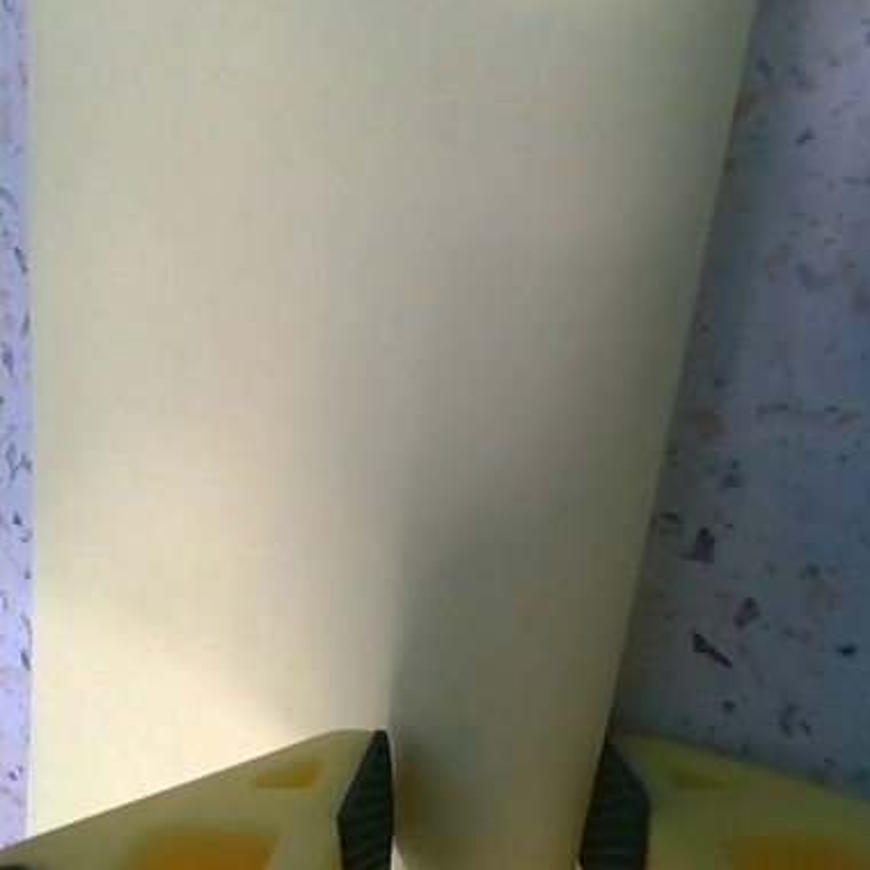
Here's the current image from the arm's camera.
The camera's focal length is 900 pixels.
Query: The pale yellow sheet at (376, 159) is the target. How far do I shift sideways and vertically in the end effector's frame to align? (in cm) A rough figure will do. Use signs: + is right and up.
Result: [-1, 6]
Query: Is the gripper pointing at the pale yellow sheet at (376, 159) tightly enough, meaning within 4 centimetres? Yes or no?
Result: no
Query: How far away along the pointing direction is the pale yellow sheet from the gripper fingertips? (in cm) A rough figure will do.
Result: 3
